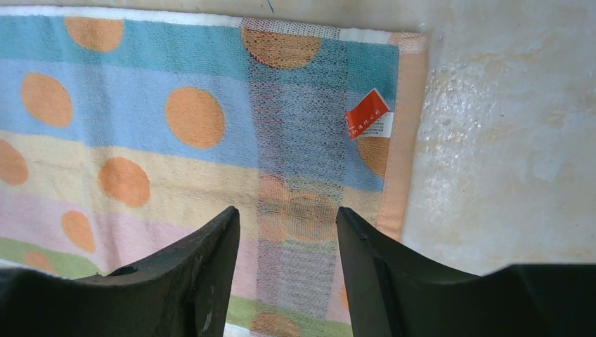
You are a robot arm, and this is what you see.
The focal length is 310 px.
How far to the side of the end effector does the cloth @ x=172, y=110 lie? 85 mm left
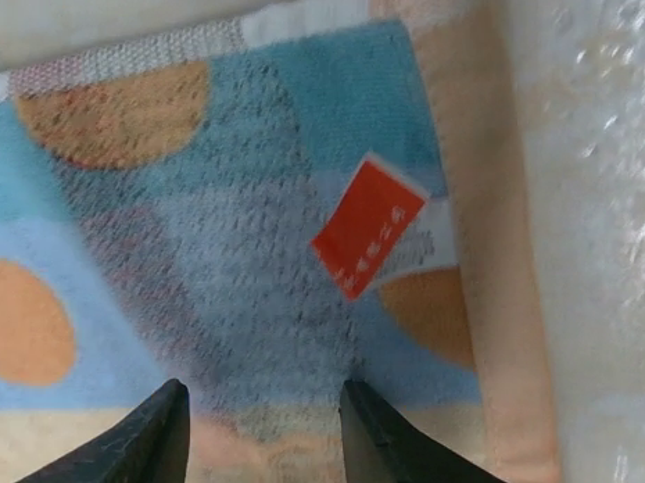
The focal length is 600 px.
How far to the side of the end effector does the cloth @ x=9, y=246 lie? 73 mm left
